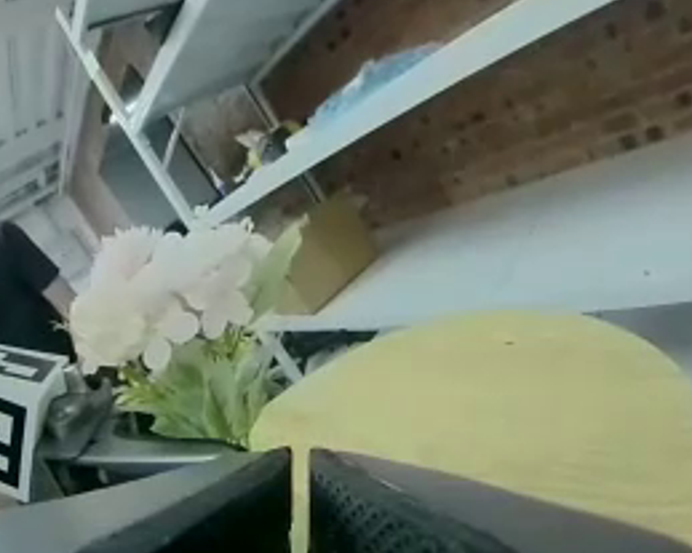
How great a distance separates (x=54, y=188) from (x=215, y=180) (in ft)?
14.474

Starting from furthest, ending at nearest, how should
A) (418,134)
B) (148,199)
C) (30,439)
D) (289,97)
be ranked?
(148,199) → (289,97) → (418,134) → (30,439)

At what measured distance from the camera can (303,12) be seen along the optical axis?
46.88 inches

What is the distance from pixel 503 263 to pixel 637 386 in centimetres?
56.4

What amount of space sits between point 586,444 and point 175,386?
29.2 centimetres

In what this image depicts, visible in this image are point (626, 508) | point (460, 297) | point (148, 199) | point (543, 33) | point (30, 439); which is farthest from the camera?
point (148, 199)

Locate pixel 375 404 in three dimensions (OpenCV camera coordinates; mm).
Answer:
(37, 154, 474)

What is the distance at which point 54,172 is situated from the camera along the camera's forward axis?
417.4cm

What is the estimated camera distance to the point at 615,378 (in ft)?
1.008

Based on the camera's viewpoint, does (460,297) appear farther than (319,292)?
No

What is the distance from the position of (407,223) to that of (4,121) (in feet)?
12.522

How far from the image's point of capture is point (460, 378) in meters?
0.431

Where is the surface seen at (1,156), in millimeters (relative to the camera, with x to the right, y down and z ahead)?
(-3485, -1217, 3146)

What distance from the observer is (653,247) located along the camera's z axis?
581mm

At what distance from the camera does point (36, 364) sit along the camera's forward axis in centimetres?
21.9

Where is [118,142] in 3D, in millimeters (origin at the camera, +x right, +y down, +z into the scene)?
(-1190, -706, 1857)

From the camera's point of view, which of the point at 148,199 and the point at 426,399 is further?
the point at 148,199

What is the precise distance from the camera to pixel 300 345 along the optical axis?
7.491 ft

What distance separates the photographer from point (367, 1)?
1.155 metres

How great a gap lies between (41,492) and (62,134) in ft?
15.636

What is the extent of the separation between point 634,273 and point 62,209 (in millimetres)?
5595

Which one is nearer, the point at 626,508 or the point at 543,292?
the point at 626,508

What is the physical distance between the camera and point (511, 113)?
3.680 feet
